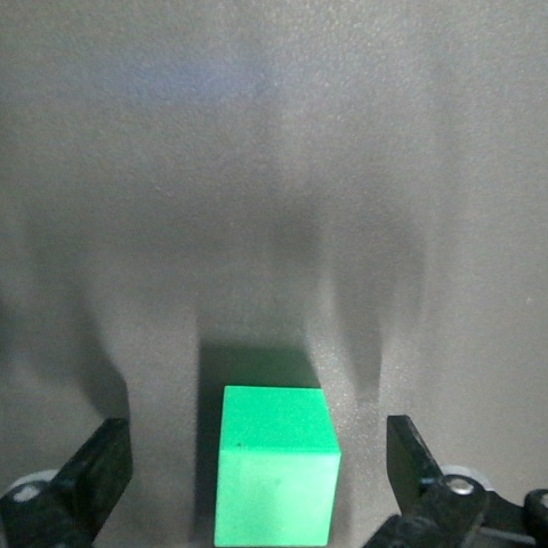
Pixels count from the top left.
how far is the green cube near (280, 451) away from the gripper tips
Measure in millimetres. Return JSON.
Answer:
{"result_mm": 42}
